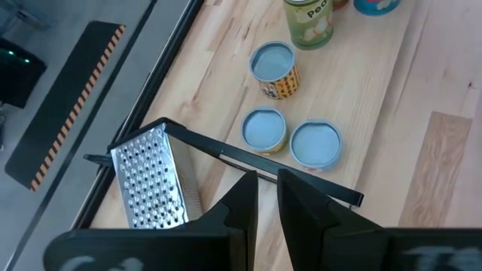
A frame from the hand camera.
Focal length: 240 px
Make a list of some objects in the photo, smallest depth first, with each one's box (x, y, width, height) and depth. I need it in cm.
- small tin can: [289, 120, 54, 50]; 31.6 cm
- green tin can: [284, 0, 50, 50]; 33.0 cm
- small tin can: [249, 41, 51, 58]; 34.2 cm
- small tin can: [241, 107, 47, 48]; 34.3 cm
- wooden board: [145, 0, 271, 270]; 48.8 cm

